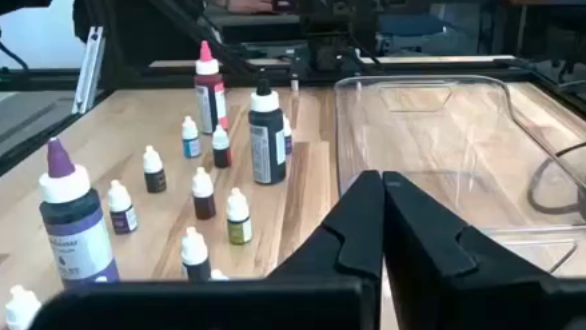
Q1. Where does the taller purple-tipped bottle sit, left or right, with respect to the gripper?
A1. Relative to my fingers, the taller purple-tipped bottle is on my left.

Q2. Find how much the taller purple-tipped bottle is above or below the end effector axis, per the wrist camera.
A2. On the wrist cam picture, the taller purple-tipped bottle is away from where the fingers aim, vertically, by 10.3 cm down.

